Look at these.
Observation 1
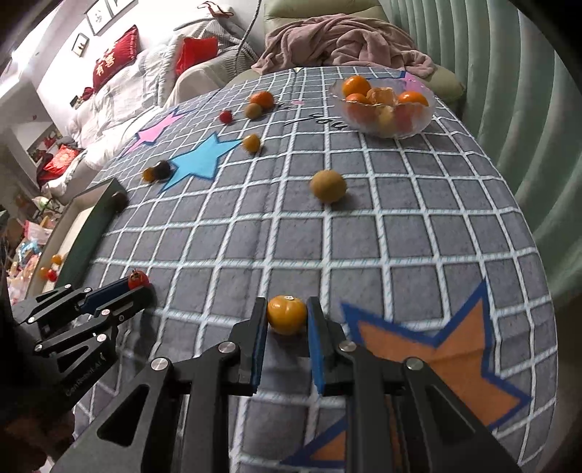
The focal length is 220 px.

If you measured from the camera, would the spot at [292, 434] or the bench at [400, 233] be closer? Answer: the spot at [292, 434]
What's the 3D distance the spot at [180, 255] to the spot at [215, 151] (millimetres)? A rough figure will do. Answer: 159mm
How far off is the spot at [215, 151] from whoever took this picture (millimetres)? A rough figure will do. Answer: 263mm
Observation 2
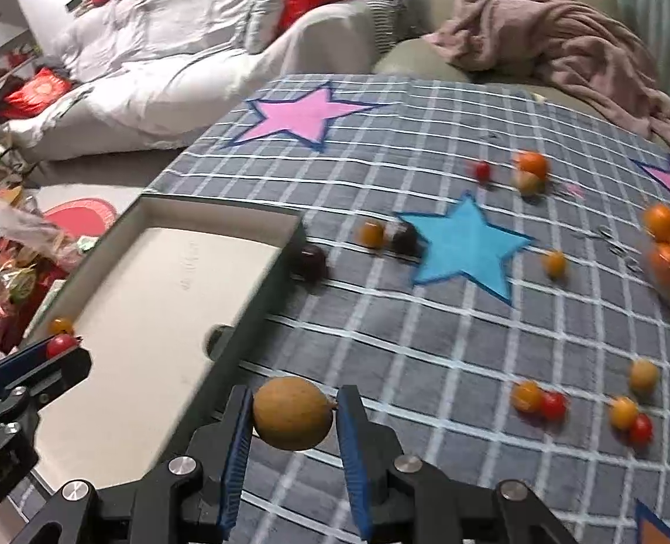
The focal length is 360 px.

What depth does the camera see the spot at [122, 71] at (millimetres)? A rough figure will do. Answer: 1455mm
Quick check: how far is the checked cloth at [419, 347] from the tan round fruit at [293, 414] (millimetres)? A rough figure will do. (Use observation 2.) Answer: 159mm
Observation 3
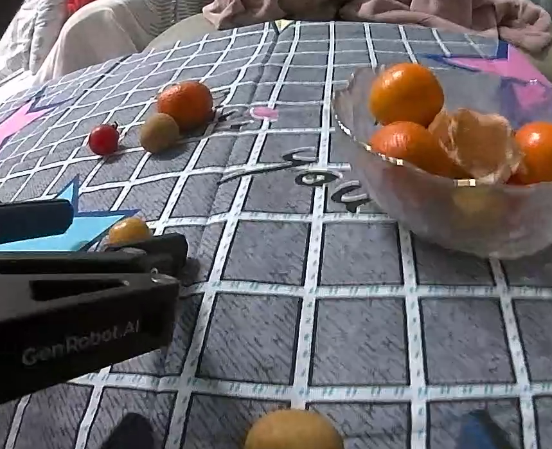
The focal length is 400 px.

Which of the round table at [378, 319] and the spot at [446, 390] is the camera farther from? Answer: the round table at [378, 319]
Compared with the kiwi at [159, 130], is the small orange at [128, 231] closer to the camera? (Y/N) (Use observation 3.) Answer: Y
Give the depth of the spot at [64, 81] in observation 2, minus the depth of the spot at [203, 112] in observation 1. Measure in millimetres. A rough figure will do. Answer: 1366mm
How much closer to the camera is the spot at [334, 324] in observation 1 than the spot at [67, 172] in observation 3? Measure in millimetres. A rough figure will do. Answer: 174mm
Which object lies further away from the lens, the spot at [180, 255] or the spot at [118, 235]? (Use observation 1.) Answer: the spot at [118, 235]
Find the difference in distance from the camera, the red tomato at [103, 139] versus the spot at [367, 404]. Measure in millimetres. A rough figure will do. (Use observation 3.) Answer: 150mm
